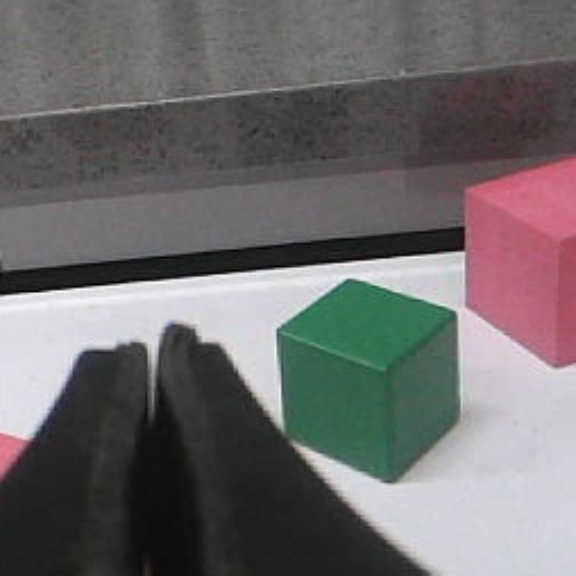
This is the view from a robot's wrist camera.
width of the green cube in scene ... 2.6 inches
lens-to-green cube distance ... 15.4 inches
